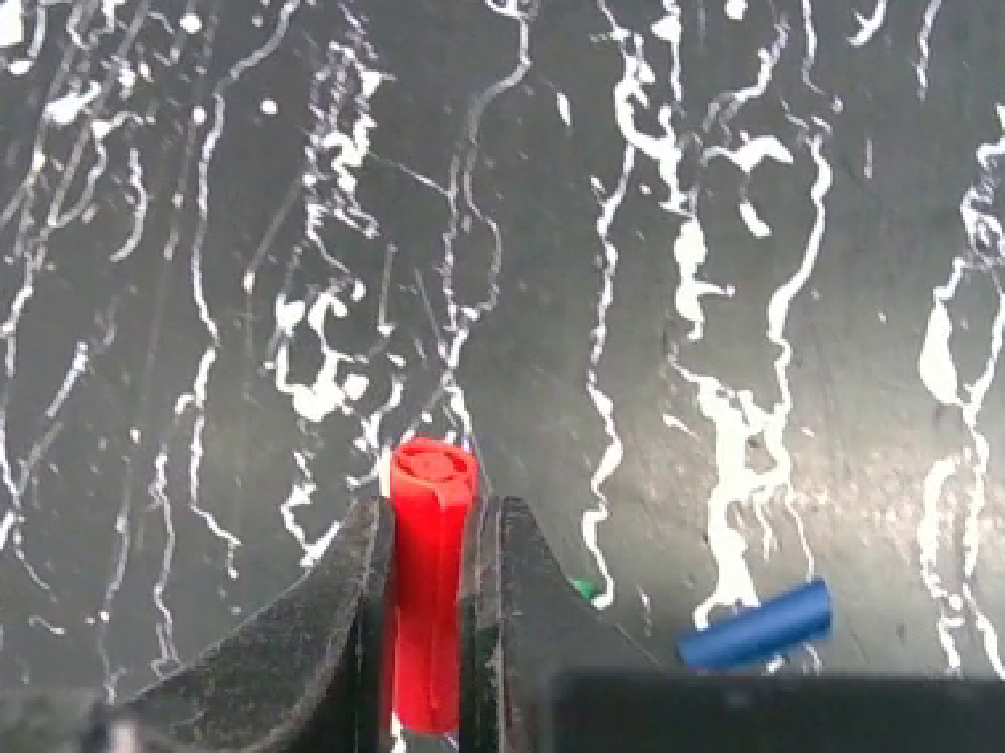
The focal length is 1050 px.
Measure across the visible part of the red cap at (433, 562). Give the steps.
Actual size ≈ 4.4 cm
Endpoints: (433, 441), (433, 733)
Size in pixels = 733 − 441 = 292 px
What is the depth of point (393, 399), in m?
0.320
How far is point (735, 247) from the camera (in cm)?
30.0
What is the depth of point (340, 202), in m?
0.337
